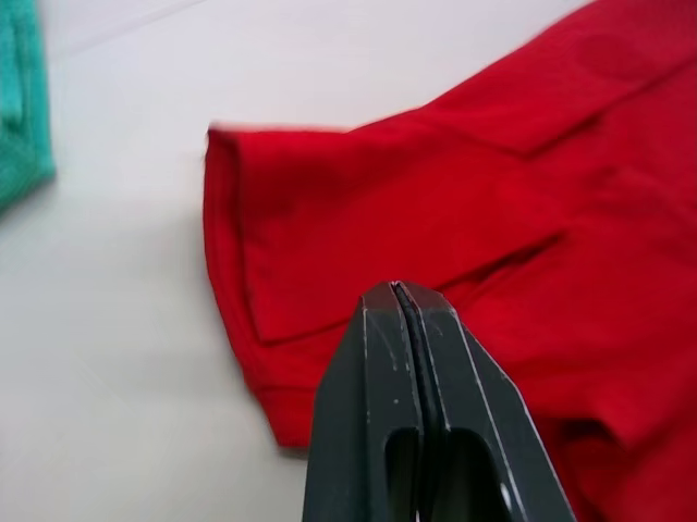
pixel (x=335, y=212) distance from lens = 16 cm
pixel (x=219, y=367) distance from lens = 14 cm
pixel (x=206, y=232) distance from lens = 15 cm
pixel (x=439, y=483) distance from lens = 6 cm
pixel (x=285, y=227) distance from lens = 15 cm
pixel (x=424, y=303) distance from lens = 8 cm
